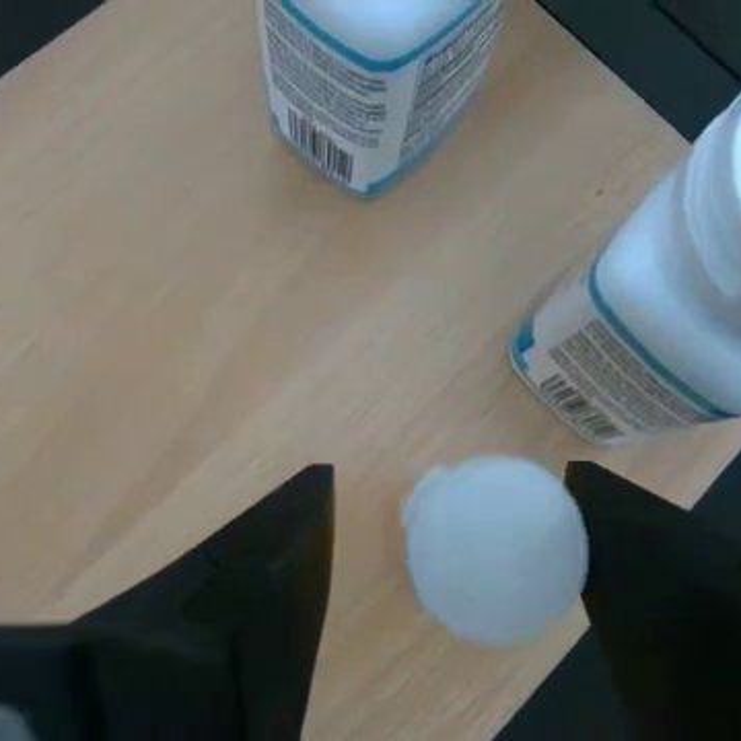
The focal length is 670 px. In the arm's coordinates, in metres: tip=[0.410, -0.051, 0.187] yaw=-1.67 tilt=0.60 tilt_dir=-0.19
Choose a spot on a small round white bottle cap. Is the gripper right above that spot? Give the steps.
Small round white bottle cap: pixel (495, 544)
Going straight down, the gripper lands at: (447, 485)
Gap right in the picture ≈ 0.003 m
Gap up in the picture ≈ -0.009 m
Picture right, in the arm's axes = (cos(yaw), sin(yaw)) = (cos(-1.67), sin(-1.67)) = (-0.099, -0.995)
Picture up, in the arm's axes = (-sin(yaw), cos(yaw)) = (0.995, -0.099)
Move = gap right × picture right + gap up × picture up = 0.003 × (-0.099, -0.995) + (-0.009) × (0.995, -0.099) = (-0.009, -0.002) m
New position = tip + move = (0.410, -0.051) + (-0.009, -0.002) = (0.401, -0.053) m
Length of the move = √((-0.009)² + (-0.002)²) = 0.009 m
Lined up (within 0.02 m)? 0.009 < 0.02, so yes
